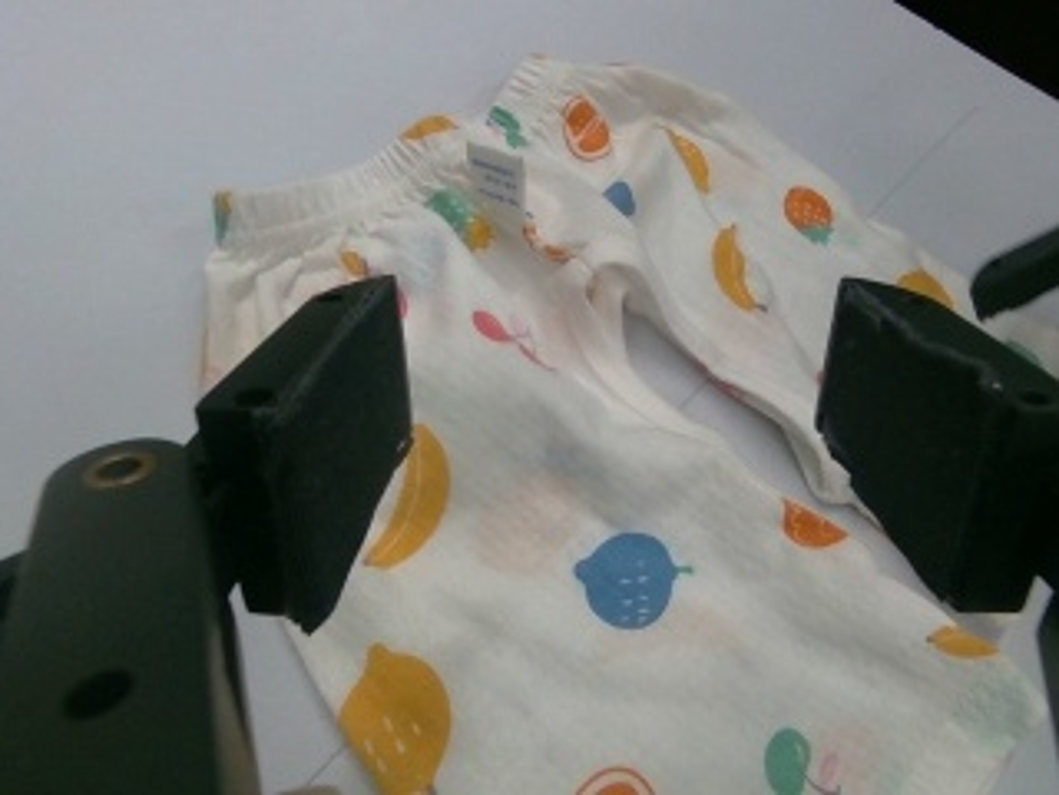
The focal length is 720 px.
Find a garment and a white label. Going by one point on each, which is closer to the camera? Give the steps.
Garment: at (617, 624), depth ≈ 19.7 cm
White label: at (498, 167), depth ≈ 26.2 cm
Depths: 19.7 < 26.2
Closer to the camera: garment
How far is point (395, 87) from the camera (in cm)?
29.7
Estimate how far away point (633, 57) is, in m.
0.35
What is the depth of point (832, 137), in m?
0.35
